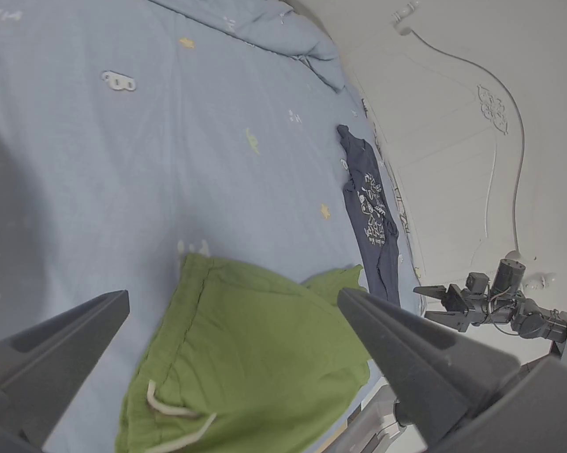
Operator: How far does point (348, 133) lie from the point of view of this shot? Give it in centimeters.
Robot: 75.4 centimeters
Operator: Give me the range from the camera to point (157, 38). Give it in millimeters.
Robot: 268 millimeters
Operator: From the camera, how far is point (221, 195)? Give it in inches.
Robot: 12.1 inches
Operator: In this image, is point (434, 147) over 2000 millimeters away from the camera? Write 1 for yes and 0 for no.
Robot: 0
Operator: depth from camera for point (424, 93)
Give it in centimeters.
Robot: 89.3 centimeters
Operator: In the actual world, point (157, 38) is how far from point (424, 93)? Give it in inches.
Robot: 44.1 inches
